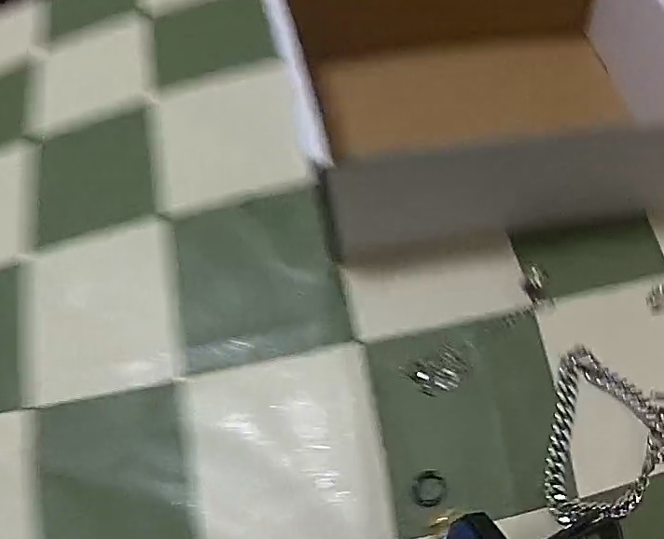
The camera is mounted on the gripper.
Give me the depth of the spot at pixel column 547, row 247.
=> ~24.4 cm
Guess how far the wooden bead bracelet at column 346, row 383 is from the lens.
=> no wooden bead bracelet in this image
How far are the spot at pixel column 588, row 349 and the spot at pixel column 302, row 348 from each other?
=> ~12.2 cm
